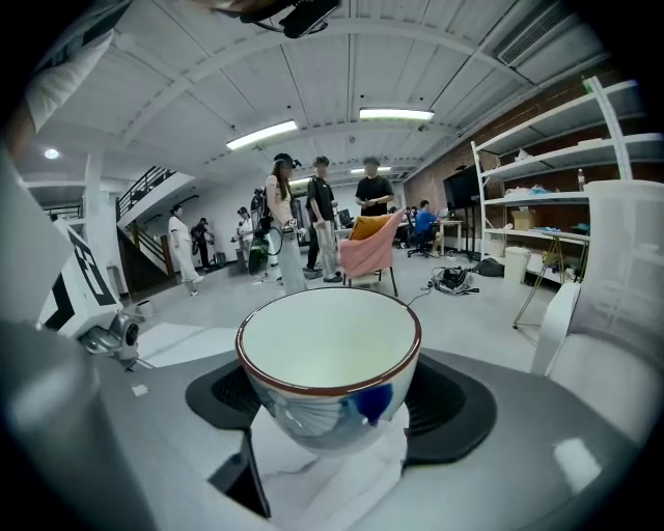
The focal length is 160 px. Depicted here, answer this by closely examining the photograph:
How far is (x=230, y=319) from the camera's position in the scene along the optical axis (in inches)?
56.12

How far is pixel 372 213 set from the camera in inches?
84.75

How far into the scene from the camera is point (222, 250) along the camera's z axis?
4246 mm

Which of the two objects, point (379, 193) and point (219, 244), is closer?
point (379, 193)

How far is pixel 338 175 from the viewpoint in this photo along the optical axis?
462.0 cm

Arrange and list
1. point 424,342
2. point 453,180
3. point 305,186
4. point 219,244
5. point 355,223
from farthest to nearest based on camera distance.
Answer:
point 305,186, point 219,244, point 453,180, point 355,223, point 424,342

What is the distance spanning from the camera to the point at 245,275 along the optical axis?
3585mm

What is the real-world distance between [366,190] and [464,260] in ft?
6.96

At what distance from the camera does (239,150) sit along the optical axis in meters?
2.48

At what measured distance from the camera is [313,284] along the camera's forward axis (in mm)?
2268

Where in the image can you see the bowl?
(329, 352)

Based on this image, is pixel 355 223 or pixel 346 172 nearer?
pixel 355 223

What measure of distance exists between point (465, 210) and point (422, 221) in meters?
0.91

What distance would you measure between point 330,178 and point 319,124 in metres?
2.31

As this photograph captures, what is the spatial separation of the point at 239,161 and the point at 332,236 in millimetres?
3229

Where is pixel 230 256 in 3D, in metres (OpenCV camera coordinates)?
(-3.072, -0.376, 4.314)

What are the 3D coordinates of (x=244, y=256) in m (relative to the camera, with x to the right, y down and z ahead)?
(-2.526, -0.356, 4.206)

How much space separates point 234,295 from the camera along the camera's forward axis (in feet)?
7.24
